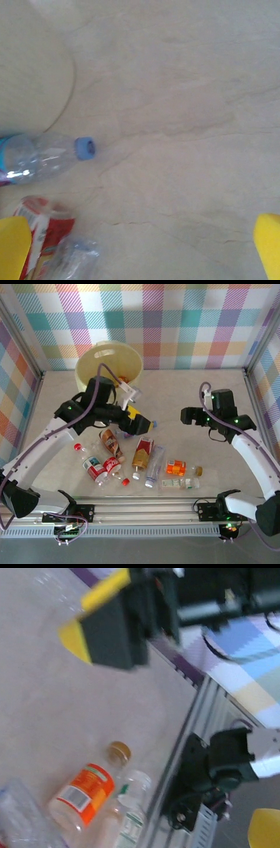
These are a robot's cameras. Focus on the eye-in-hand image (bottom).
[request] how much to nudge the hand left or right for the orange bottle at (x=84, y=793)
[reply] 27 mm to the left to line up with the orange bottle at (x=84, y=793).
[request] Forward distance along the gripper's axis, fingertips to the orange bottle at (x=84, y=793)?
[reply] The orange bottle at (x=84, y=793) is 216 mm ahead.
